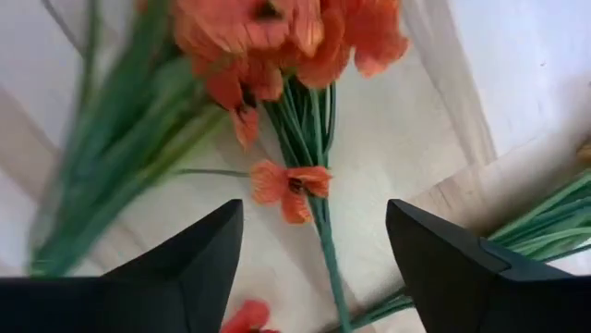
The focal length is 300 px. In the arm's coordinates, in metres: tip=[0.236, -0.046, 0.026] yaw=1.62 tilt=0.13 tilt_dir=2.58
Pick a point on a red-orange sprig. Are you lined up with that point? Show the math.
Red-orange sprig: at (295, 139)
Going straight down, the gripper lands at: (317, 199)
Error right in the image ~ -0.009 m
Error up in the image ~ 0.023 m
Image right, in the arm's axes = (cos(yaw), sin(yaw)) = (cos(1.62), sin(1.62)) = (-0.049, 0.999)
Image up, in the arm's axes = (-sin(yaw), cos(yaw)) = (-0.999, -0.049)
Move = error right * image right + error up * image up = -0.009 * (-0.049, 0.999) + 0.023 * (-0.999, -0.049) = (-0.023, -0.010) m
Target = tip + move = (0.236, -0.046) + (-0.023, -0.010) = (0.213, -0.056) m
Distance to move = sqrt((-0.023)**2 + (-0.010)**2) = 0.025 m
Lined up (within 0.02 m)? 0.025 >= 0.02, so no
